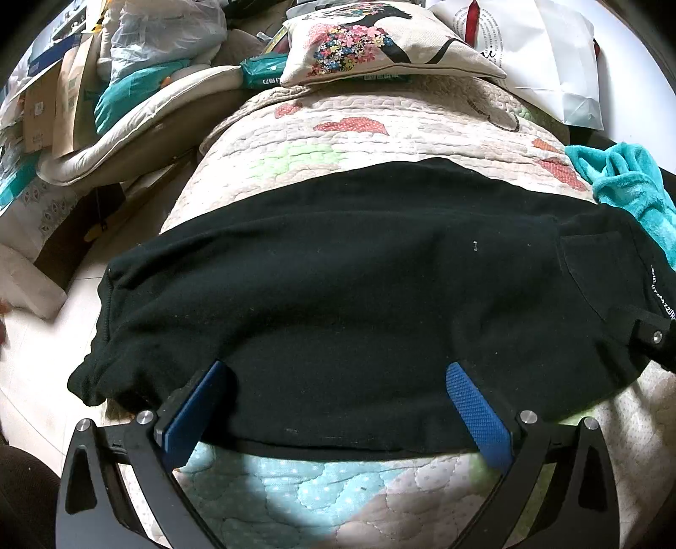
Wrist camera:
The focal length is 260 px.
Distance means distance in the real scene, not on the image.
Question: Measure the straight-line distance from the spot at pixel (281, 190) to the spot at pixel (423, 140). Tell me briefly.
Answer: Roughly 21 cm.

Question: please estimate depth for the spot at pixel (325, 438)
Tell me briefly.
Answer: Depth: 9 cm.

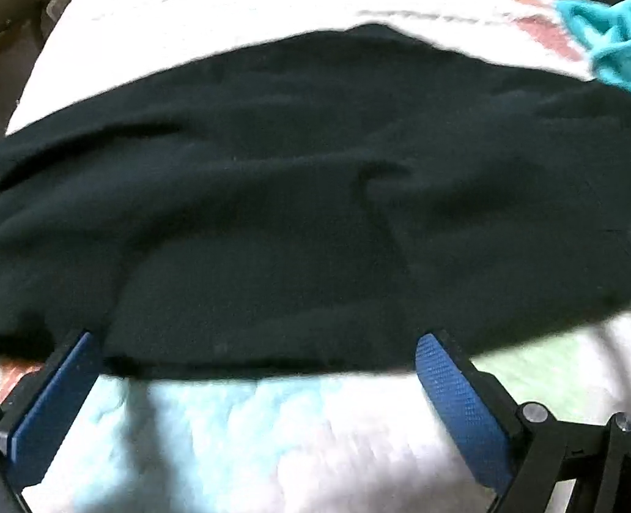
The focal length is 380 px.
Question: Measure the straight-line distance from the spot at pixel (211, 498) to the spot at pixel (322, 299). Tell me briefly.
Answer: Roughly 8 cm.

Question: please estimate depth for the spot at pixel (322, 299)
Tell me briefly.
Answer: Depth: 14 cm.

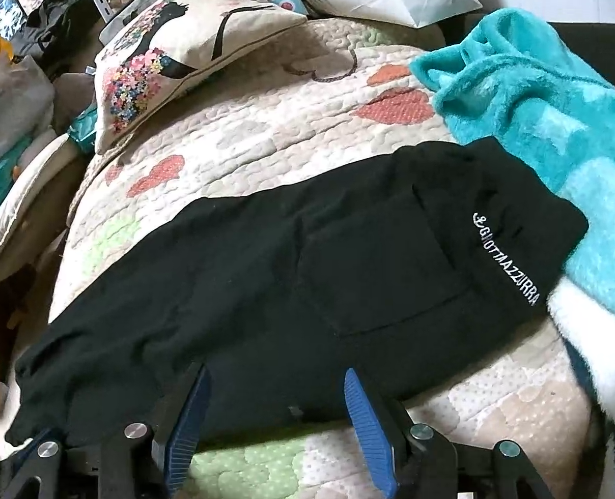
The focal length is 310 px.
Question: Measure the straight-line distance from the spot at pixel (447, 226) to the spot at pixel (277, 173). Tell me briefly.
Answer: Roughly 19 cm.

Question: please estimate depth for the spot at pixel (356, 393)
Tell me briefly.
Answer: Depth: 10 cm.

